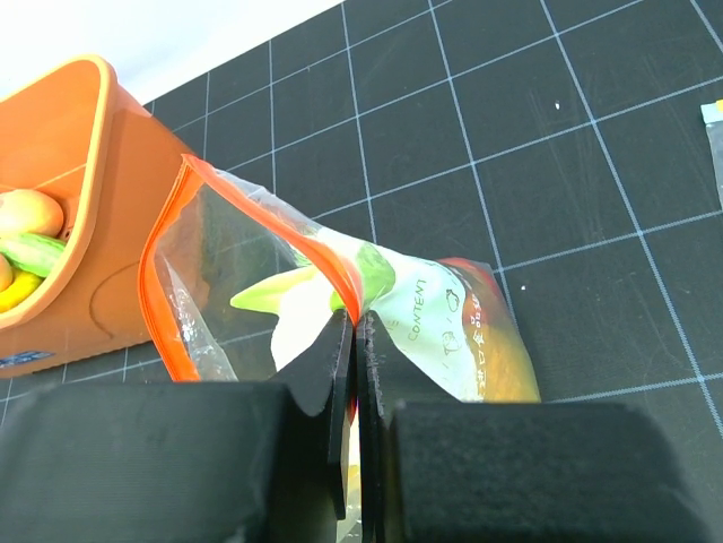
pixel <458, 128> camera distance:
42.5 cm
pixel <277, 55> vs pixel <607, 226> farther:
pixel <277, 55>
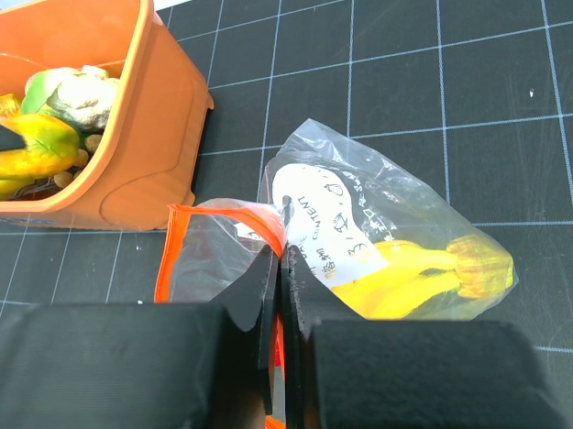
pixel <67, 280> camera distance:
51.0 cm
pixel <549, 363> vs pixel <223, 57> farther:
pixel <223, 57>
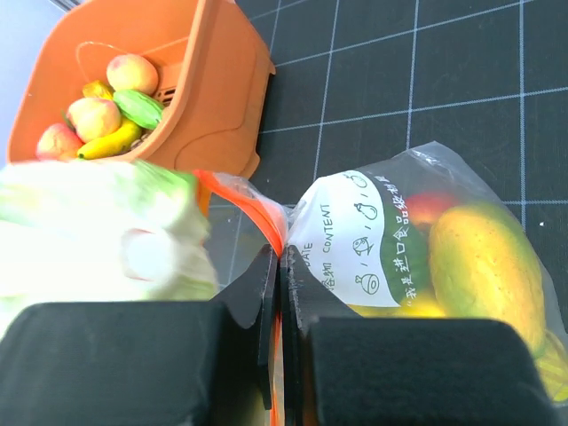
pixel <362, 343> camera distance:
3.3 cm
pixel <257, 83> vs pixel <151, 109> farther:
pixel <151, 109>
